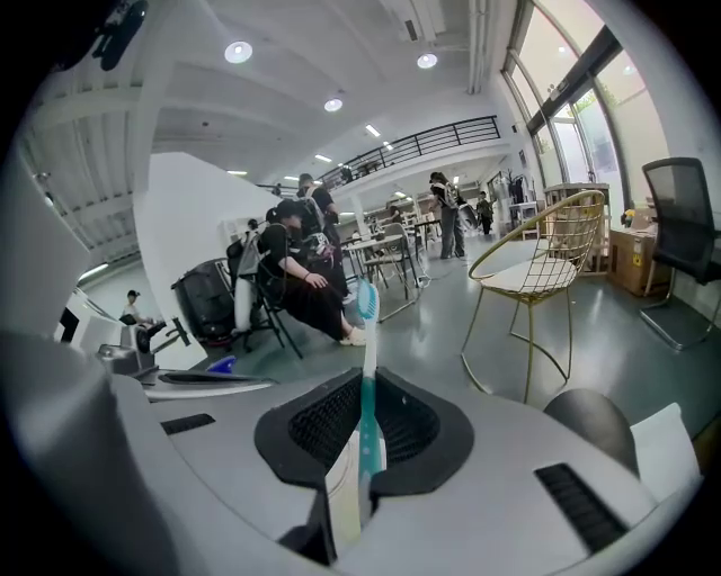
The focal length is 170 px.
The photo places point column 487, row 358 at a depth of 75 cm.
The range from the camera to point column 523, row 289 is 39 cm.
Between point column 216, row 302 and point column 277, row 367, the distance is 130 cm.
